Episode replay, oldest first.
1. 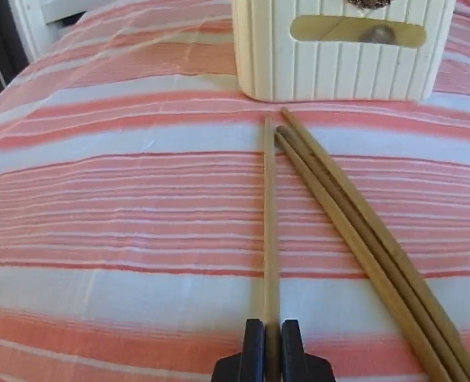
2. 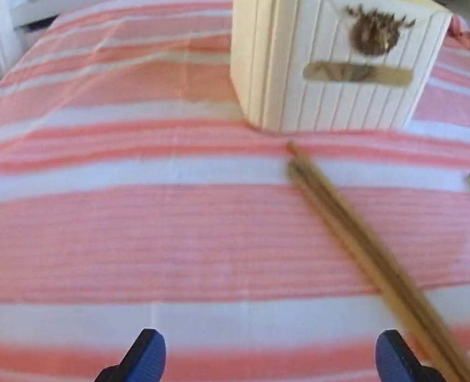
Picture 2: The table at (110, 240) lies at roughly 19 cm from the camera.
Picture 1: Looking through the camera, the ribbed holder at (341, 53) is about 20 cm away.
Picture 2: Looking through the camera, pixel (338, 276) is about 17 cm away.
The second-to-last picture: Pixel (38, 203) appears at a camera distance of 18 cm.
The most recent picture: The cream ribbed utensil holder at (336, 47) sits 21 cm from the camera.
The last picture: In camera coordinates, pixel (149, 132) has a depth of 26 cm.
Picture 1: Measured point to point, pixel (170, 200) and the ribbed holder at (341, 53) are 15 cm apart.
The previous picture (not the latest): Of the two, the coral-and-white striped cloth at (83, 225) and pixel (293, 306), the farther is the coral-and-white striped cloth at (83, 225).
